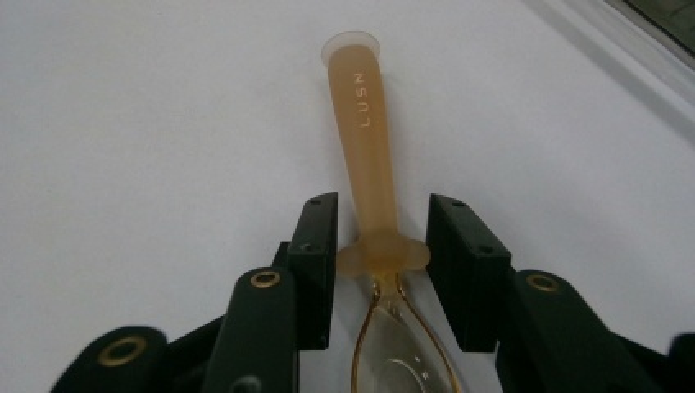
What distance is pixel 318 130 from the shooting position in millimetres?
125

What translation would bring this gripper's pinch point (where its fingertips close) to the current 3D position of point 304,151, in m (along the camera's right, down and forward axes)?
(-0.024, -0.022, 0.009)

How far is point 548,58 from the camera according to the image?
0.452 ft

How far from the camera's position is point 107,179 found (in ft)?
0.38

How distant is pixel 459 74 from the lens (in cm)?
13.4

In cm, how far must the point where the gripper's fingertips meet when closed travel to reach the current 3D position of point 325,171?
2.3

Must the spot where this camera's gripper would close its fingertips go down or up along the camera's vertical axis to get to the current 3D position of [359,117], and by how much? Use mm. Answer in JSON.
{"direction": "up", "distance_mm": 28}

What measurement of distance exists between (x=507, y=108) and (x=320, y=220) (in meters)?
0.09

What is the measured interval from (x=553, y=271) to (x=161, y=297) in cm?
11.6

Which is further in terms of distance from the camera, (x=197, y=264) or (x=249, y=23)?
(x=249, y=23)

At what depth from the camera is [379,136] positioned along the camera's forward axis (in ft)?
0.32

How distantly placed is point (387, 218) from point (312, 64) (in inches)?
2.99

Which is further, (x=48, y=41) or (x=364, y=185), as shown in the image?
(x=48, y=41)

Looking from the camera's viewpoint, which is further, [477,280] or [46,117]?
[46,117]

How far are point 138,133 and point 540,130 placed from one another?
0.462 feet

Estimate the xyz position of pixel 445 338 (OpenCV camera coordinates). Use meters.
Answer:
(0.023, 0.033, 0.084)

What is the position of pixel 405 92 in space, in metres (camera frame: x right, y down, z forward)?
(0.022, -0.038, 0.131)

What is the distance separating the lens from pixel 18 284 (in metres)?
0.10

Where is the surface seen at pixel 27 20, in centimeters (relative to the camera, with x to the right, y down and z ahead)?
(-12.9, -7.1, 14.3)

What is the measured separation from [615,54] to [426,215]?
4.26 inches

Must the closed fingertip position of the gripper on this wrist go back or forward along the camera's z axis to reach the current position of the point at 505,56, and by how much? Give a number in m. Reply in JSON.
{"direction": "forward", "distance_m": 0.026}

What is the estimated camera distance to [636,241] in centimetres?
11.0

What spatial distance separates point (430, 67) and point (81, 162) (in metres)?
0.13

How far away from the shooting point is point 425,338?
3.29 inches

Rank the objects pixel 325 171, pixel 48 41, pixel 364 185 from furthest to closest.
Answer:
pixel 48 41 → pixel 325 171 → pixel 364 185

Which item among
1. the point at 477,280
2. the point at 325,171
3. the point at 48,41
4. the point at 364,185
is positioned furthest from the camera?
the point at 48,41

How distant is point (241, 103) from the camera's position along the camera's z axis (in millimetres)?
129
